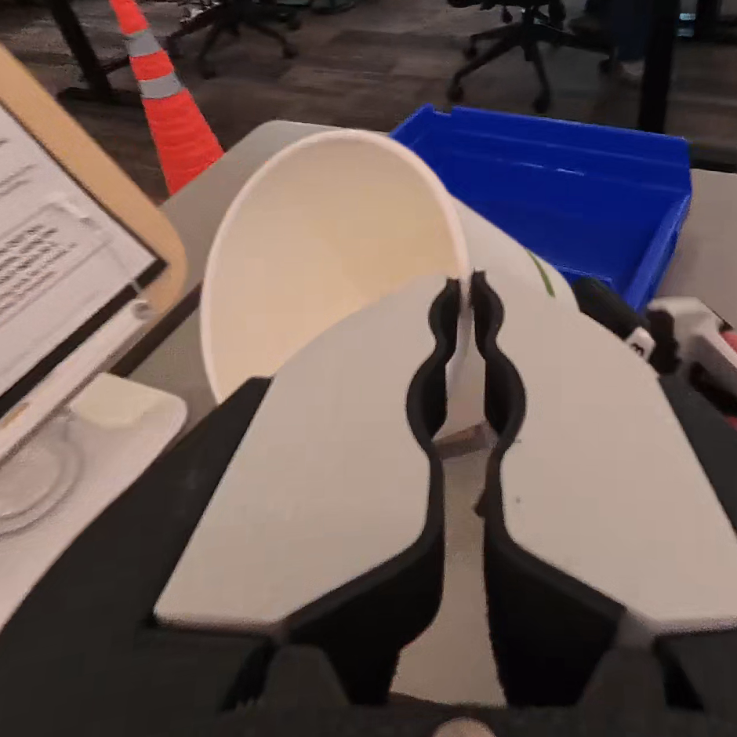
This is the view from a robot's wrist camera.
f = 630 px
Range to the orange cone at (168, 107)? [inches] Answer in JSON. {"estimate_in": 74.1}
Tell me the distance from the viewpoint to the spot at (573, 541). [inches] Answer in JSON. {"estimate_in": 2.7}
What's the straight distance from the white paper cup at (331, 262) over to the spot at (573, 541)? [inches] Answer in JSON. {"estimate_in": 4.8}
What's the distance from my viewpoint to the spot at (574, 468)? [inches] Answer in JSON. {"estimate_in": 3.0}
